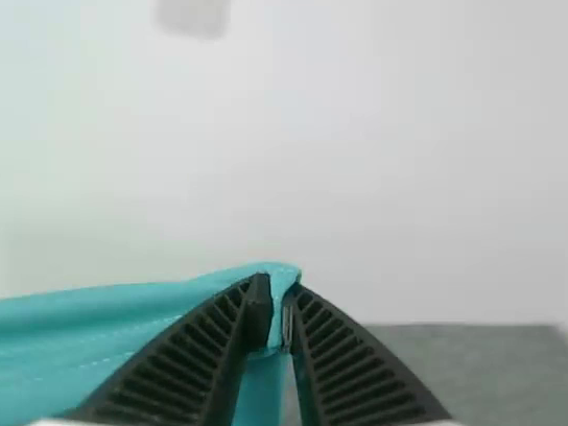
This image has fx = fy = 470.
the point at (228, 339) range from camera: 10.6 cm
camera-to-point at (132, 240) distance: 52.0 cm
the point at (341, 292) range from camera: 58.6 cm
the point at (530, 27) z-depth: 44.4 cm
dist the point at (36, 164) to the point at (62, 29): 13.2 cm
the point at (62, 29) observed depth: 41.5 cm
